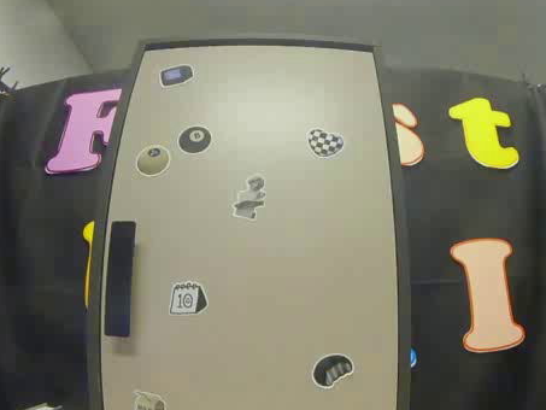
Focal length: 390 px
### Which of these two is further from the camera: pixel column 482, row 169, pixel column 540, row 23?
pixel column 540, row 23

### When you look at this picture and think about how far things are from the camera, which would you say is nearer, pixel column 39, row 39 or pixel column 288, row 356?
pixel column 288, row 356

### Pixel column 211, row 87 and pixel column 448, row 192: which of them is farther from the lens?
pixel column 448, row 192

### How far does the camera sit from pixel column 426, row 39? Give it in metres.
1.867 m

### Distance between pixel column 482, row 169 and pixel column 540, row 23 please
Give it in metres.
1.465 m

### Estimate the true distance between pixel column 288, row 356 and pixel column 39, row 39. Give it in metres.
2.343 m

